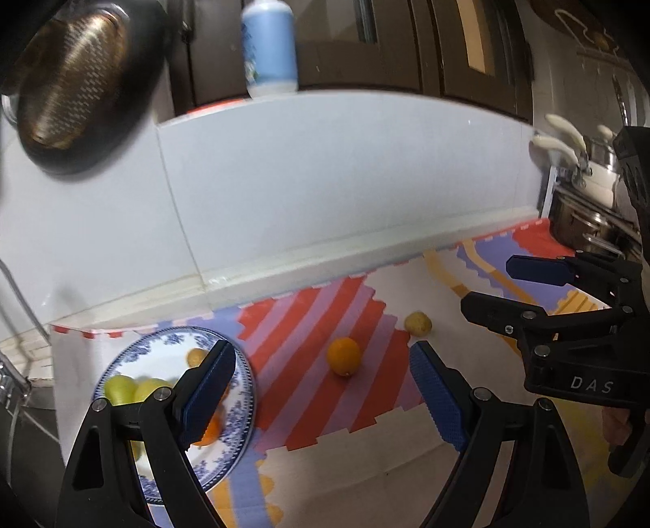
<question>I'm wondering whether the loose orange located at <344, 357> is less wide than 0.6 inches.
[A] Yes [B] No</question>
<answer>B</answer>
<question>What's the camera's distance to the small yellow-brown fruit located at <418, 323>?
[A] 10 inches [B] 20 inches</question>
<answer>A</answer>
